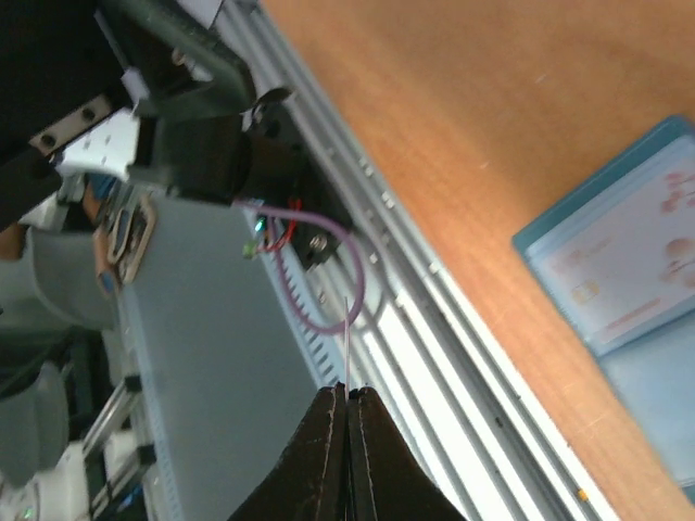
lens-to-point at <111, 126> distance: 337 millimetres
lens-to-point at <680, 124> distance: 206 millimetres
lens-to-point at <444, 66> distance: 312 millimetres
lens-to-point at <506, 345> distance: 266 millimetres
lens-to-point at <313, 39> distance: 426 millimetres
lens-to-point at <591, 295> distance: 222 millimetres
distance camera to the point at <96, 439>: 764 millimetres
